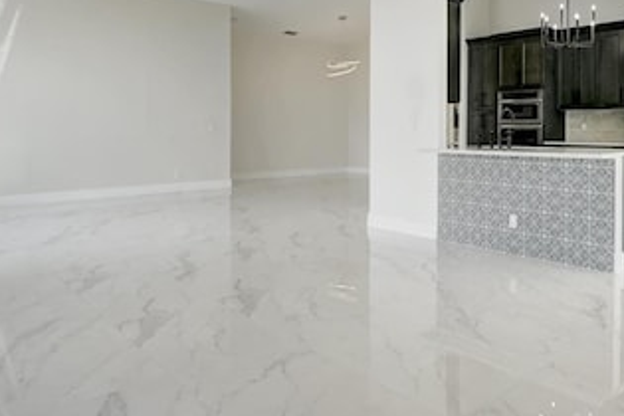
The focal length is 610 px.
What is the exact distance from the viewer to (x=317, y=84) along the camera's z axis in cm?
1333

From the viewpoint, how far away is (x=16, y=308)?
14.1 ft

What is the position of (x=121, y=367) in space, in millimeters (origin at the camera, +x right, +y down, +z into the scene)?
(-852, 720, 3217)

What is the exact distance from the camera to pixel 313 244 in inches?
237

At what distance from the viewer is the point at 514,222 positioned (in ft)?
17.4

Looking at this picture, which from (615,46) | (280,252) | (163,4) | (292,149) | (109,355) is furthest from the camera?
(292,149)

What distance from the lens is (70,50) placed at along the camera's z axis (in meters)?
9.37

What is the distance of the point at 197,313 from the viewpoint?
3.99 metres

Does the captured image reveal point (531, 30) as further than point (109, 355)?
Yes

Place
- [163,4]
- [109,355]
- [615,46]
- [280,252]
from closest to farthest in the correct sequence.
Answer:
[109,355] < [280,252] < [615,46] < [163,4]

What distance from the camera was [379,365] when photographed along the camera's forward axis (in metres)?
3.04

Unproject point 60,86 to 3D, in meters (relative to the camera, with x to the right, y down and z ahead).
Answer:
(-3.48, -1.78, 9.36)

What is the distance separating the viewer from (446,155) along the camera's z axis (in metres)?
5.85

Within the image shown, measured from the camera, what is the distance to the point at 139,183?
1018cm

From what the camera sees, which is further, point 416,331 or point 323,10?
point 323,10

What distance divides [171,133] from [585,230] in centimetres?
732

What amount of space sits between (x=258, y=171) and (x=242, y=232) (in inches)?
240

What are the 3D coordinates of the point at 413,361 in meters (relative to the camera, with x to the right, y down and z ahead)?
(0.50, 0.74, 3.07)

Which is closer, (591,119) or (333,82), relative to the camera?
(591,119)

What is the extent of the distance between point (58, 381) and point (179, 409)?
691 millimetres

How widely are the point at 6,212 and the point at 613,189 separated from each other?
733cm

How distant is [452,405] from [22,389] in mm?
1842

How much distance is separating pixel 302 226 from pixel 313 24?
599cm
